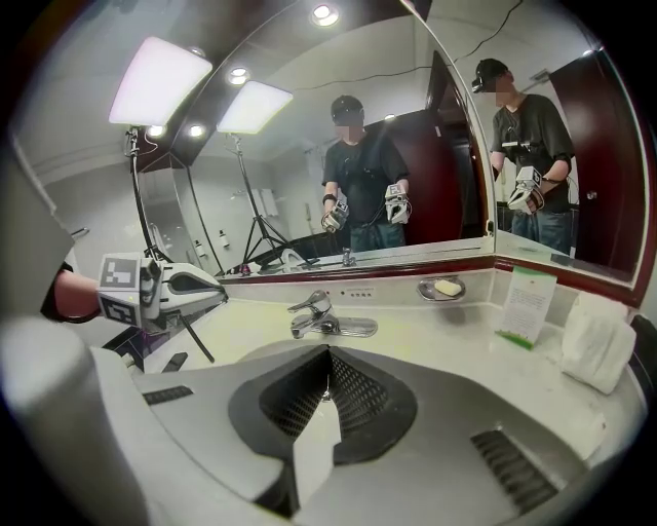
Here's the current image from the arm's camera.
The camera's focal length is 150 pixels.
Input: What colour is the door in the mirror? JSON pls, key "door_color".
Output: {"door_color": "dark red"}
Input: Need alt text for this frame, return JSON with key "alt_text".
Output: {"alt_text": "Wide-angle view from a gripper over a bathroom sink counter, with a mirror reflecting a person in a cap and a bright studio light"}
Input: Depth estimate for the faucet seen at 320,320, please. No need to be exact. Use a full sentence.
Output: The picture puts the faucet seen at 320,320 at a depth of 15 inches.
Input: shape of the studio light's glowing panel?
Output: roughly rectangular, rounded corners
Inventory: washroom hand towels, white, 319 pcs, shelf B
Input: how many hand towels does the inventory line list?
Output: 319 pcs
